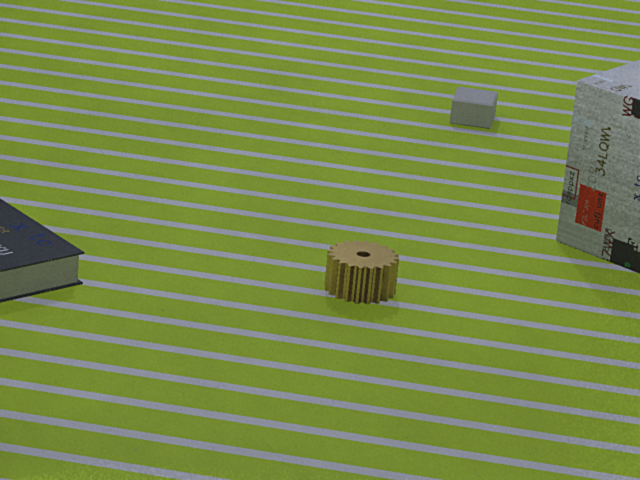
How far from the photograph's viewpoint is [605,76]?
4.006 ft

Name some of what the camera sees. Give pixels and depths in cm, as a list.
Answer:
- gear (361, 272): 114.6 cm

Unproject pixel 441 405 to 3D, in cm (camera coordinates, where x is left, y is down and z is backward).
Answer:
(-5.4, 7.3, -105.8)

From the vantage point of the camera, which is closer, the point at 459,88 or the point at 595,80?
the point at 595,80

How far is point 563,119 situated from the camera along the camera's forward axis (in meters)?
1.428

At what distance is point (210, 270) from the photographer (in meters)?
1.174

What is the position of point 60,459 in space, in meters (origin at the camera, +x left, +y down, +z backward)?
(0.107, 0.090, -0.982)

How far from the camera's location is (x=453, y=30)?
157.3 centimetres

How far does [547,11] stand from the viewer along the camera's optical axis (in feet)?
5.353

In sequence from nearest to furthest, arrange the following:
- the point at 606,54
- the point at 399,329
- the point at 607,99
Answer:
the point at 399,329 < the point at 607,99 < the point at 606,54

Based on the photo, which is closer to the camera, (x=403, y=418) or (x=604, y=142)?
(x=403, y=418)

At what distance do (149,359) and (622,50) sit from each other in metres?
0.588

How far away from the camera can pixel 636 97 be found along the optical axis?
3.918 ft

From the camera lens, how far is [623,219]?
1215 mm

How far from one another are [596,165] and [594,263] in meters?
0.050

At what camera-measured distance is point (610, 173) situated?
1213 millimetres

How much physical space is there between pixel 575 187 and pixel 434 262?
8.6cm

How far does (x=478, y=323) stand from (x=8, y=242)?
22.8 cm
